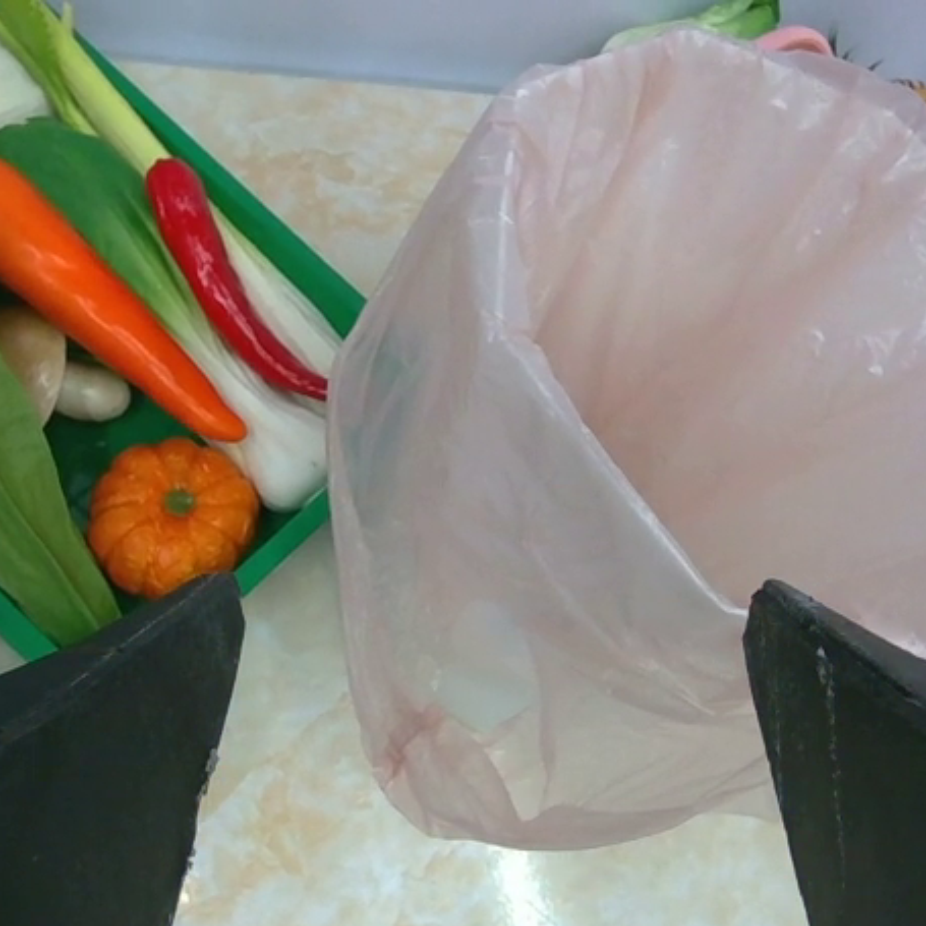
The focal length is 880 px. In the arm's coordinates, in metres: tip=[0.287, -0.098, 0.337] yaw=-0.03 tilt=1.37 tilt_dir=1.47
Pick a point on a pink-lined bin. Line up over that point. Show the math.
Pink-lined bin: pixel (709, 408)
Where the gripper would land: (261, 827)
Gap right in the image ≈ 0.161 m
Gap up in the image ≈ 0.169 m
Image right, in the arm's axes = (cos(yaw), sin(yaw)) = (cos(-0.03), sin(-0.03)) = (1.000, -0.030)
Image up, in the arm's axes = (-sin(yaw), cos(yaw)) = (0.030, 1.000)
Move = gap right × image right + gap up × image up = 0.161 × (1.000, -0.030) + 0.169 × (0.030, 1.000) = (0.166, 0.164) m
Target = tip + move = (0.287, -0.098) + (0.166, 0.164) = (0.453, 0.066) m
Length of the move = √(0.166² + 0.164²) = 0.233 m
Already lined up (within 0.02 m)? 0.233 ≥ 0.02, so no
